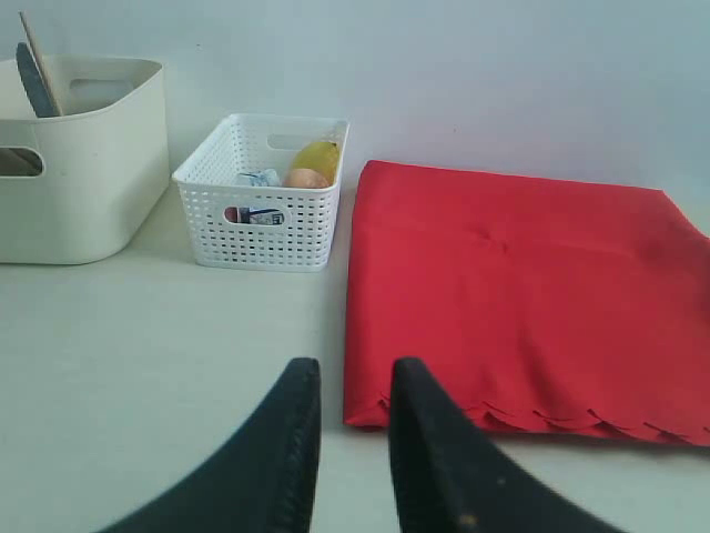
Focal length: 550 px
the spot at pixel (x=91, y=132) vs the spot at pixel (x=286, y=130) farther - the spot at pixel (x=286, y=130)
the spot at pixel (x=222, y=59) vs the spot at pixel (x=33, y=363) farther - the spot at pixel (x=222, y=59)
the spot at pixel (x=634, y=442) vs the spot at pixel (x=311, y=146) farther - the spot at pixel (x=311, y=146)
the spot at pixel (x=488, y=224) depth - 58.4 cm
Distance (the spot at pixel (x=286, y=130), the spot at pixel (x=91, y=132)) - 24.6 cm
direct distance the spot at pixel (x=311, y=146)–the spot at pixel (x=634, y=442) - 44.2 cm
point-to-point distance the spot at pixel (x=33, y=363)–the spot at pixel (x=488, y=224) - 43.2 cm
